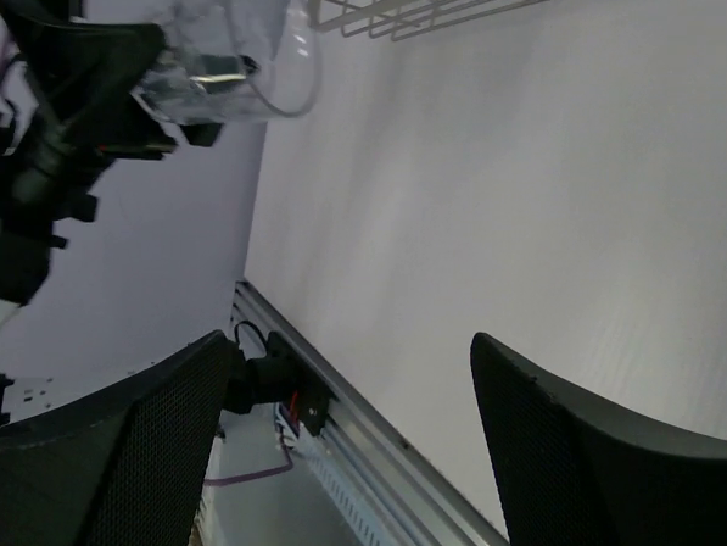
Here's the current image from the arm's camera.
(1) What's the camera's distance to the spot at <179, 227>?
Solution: approximately 0.838 metres
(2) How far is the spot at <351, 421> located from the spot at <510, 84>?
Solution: approximately 0.380 metres
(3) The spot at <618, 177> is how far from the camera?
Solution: approximately 0.296 metres
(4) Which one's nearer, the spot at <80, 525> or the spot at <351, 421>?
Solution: the spot at <80, 525>
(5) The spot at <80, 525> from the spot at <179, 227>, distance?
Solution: approximately 0.830 metres
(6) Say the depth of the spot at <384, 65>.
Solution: approximately 0.524 metres
